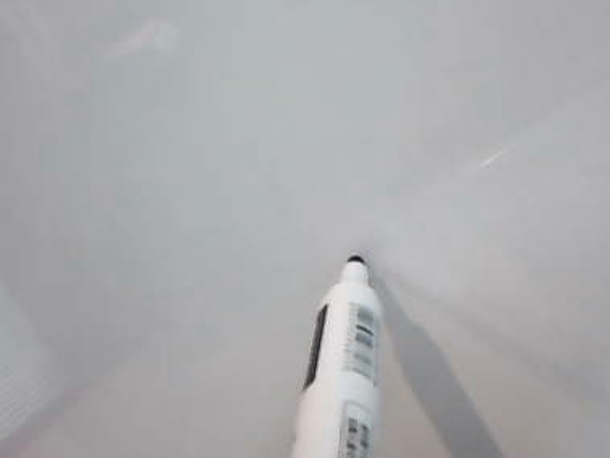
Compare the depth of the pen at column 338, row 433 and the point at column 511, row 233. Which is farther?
The point at column 511, row 233.

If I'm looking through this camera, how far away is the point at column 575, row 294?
16.1 cm.

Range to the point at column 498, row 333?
17.5 cm.

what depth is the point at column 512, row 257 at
16.6 cm.

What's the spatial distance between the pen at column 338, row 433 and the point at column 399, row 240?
6.8 cm.

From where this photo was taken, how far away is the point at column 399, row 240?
18.0 cm.

